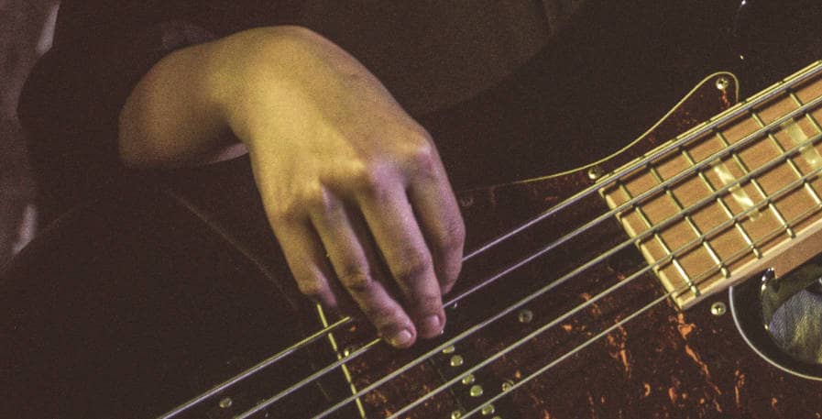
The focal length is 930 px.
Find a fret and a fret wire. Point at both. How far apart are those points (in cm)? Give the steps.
Fret: pixel (661, 242), depth ≈ 45.3 cm
Fret wire: pixel (692, 225), depth ≈ 45.7 cm
Offset across the image ≈ 1.8 cm
Depth offset = 45.7 - 45.3 = 0.4 cm
Distance = sqrt(offset across the image^2 + depth offset^2) = sqrt(1.8^2 + 0.4^2) = 1.8 cm
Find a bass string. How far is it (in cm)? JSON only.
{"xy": [667, 150], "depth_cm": 46.6}
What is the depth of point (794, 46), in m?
0.49
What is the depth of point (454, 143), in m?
0.46
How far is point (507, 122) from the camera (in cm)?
46.1
